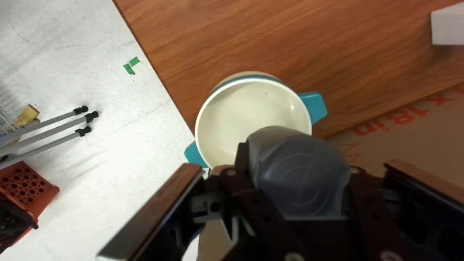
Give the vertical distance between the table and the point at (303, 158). 0.219 m
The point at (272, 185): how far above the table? 0.227 m
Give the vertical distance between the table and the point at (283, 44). 0.000 m
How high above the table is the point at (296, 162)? 0.220 m
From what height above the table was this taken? 0.320 m
